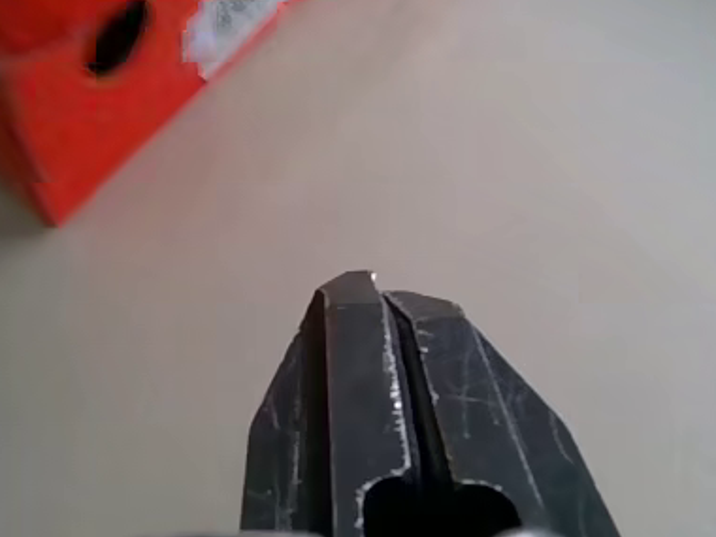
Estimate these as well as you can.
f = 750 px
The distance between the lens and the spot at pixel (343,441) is 6.4 centimetres.
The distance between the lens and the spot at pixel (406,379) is 7.4 centimetres.
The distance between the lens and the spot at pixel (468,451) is 6.5 centimetres.
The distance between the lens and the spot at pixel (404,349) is 7.7 centimetres.
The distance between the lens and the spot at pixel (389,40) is 18.5 centimetres.
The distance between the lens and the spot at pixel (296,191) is 16.7 centimetres.
